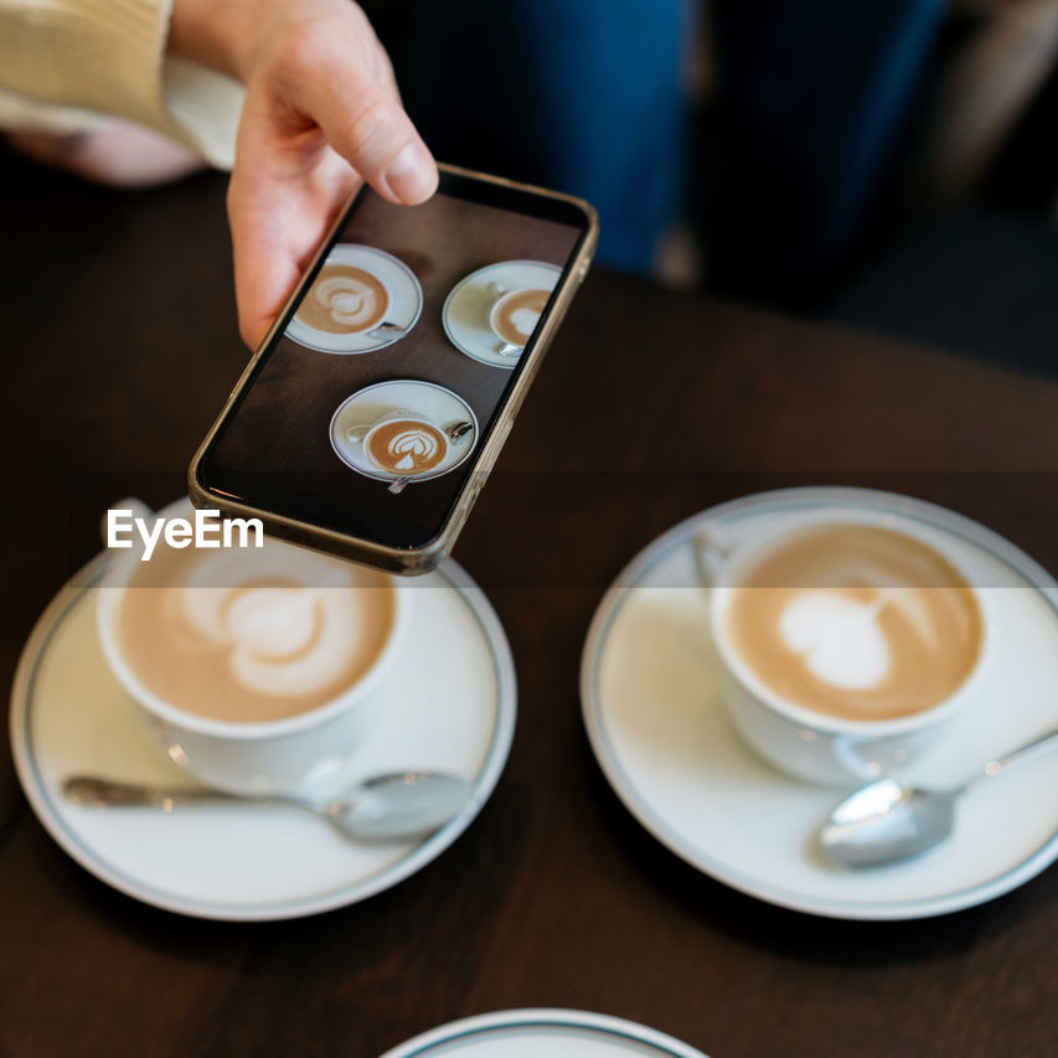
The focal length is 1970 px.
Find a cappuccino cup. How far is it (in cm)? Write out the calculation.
Position in the image: (249, 656)
Edges: (97, 605), (373, 695)
Span in the image = sqrt((373 - 97)^2 + (695 - 605)^2) = 290 px
Actual span: about 8.7 cm
Distance from the camera = focal length * actual span / span in the image = 1970 * 8.7 / 290 = 59.1 cm
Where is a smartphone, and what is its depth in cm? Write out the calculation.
Position in the image: (397, 368)
Edges: (269, 531), (540, 191)
Span in the image = sqrt((540 - 269)^2 + (531 - 191)^2) = 435 px
Actual span: about 12.4 cm
Distance from the camera = focal length * actual span / span in the image = 1970 * 12.4 / 435 = 56.2 cm
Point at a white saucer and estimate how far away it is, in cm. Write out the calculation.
Position in the image: (254, 842)
Edges: (30, 790), (511, 733)
Span in the image = sqrt((511 - 30)^2 + (790 - 733)^2) = 484 px
Actual span: about 14.9 cm
Distance from the camera = focal length * actual span / span in the image = 1970 * 14.9 / 484 = 60.6 cm
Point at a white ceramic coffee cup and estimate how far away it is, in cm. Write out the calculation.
Position in the image: (243, 739)
Edges: (99, 628), (351, 752)
Span in the image = sqrt((351 - 99)^2 + (752 - 628)^2) = 281 px
Actual span: about 8.2 cm
Distance from the camera = focal length * actual span / span in the image = 1970 * 8.2 / 281 = 57.5 cm
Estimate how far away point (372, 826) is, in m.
0.583
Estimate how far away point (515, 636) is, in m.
0.638
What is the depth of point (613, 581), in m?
0.649
